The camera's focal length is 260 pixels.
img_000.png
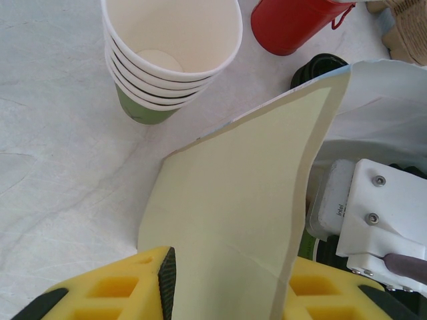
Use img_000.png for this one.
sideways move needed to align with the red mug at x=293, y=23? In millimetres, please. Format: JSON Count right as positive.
{"right_mm": 108}
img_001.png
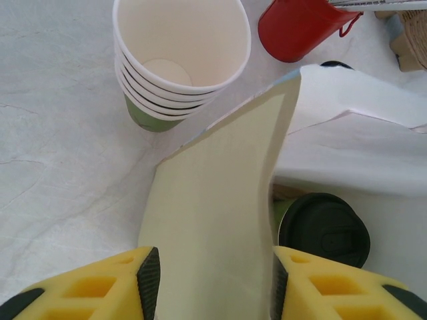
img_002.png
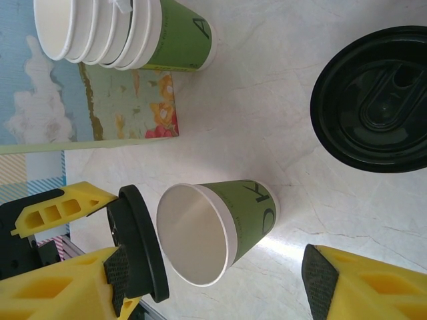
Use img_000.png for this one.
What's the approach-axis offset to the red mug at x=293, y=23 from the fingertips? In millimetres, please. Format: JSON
{"estimate_mm": 309}
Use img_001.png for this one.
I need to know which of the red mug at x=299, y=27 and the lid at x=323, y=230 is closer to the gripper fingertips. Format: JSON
{"estimate": "lid"}
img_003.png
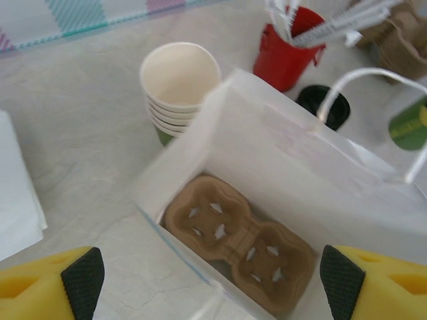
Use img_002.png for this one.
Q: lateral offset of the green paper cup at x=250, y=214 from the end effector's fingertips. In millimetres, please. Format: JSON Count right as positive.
{"right_mm": 33}
